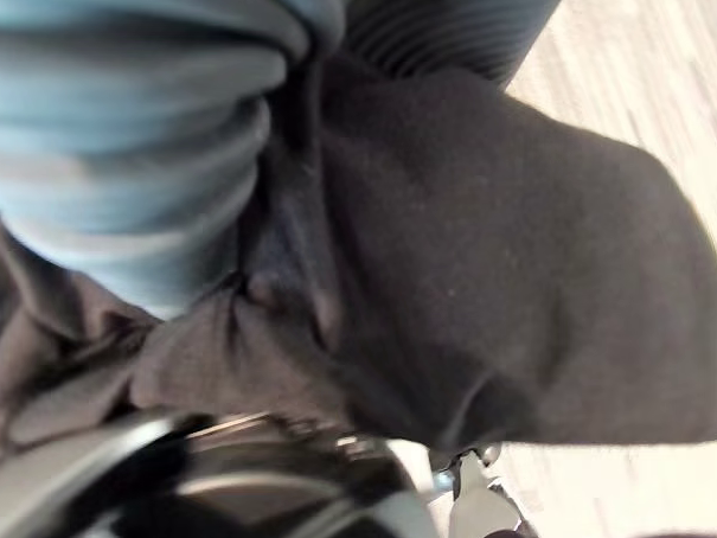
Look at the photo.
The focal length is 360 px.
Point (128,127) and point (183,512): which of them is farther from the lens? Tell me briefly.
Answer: Probably point (183,512).
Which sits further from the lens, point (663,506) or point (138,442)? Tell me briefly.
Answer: That would be point (663,506).
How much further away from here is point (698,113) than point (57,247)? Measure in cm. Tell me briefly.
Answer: Approximately 70.4cm.
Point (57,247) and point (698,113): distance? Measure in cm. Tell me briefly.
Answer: ~108.8cm
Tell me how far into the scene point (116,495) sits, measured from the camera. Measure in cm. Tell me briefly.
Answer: 12.9cm.
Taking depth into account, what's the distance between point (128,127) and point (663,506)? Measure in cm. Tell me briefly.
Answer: Approximately 106.8cm.
